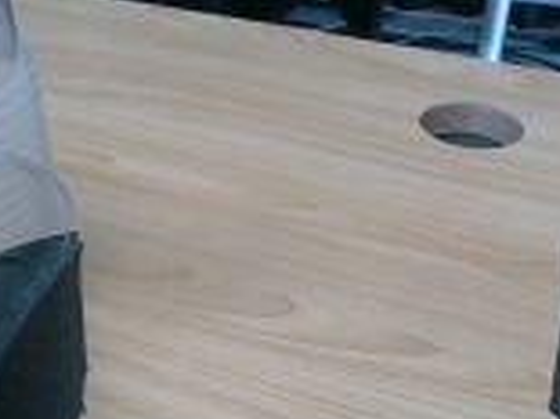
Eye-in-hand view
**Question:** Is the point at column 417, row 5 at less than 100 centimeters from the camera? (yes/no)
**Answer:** No

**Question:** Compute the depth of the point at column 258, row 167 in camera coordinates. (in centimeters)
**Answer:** Approximately 35.6 centimeters.

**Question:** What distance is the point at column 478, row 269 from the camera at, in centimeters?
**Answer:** 29.6 centimeters or so.

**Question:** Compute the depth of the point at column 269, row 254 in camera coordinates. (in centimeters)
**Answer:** It's about 30.1 centimeters away.

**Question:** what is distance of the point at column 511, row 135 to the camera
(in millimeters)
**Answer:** I'd estimate 404 millimeters.

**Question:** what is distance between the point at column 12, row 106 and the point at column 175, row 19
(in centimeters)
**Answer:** Best guess: 32.1 centimeters.

